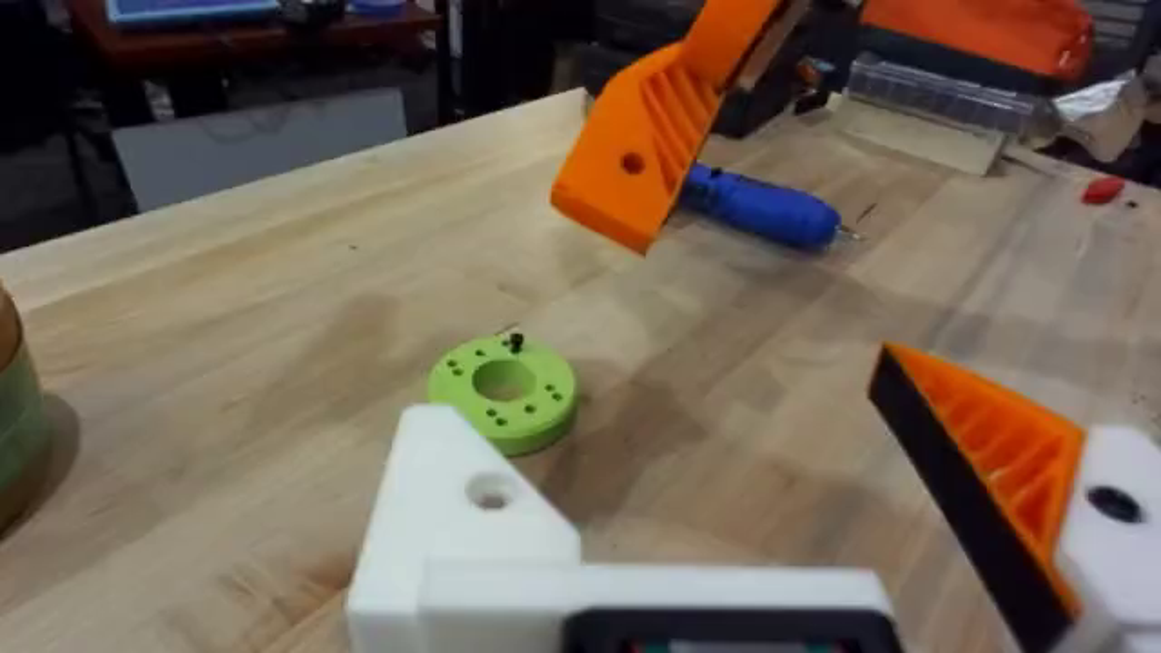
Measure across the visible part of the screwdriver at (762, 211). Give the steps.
Real span ≈ 4.5 cm
Edge pixels: (756, 235), (770, 184)
Span in pixels = √((770 - 756)² + (235 - 184)²) = 53 px
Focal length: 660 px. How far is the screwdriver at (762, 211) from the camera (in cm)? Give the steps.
Depth = focal length · real span / span in pixels = 660 · 4.5 / 53 = 56.0 cm
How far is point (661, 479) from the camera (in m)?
0.370
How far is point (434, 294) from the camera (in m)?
0.493
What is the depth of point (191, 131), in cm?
139.6
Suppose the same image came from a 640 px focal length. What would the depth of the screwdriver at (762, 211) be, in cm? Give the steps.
Depth = focal length · real span / span in pixels = 640 · 4.5 / 53 = 54.3 cm
